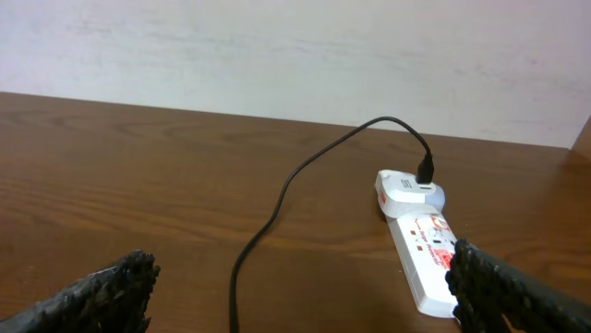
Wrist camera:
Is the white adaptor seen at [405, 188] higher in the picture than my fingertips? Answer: Yes
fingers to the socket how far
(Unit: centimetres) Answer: 24
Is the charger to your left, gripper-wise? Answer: No
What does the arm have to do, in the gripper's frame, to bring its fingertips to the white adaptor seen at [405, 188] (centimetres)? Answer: 12 right / 9 down / 22 forward
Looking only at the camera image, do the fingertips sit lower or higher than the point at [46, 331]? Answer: Higher
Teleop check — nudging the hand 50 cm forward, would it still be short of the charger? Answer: No
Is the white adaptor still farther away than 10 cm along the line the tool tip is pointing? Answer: Yes
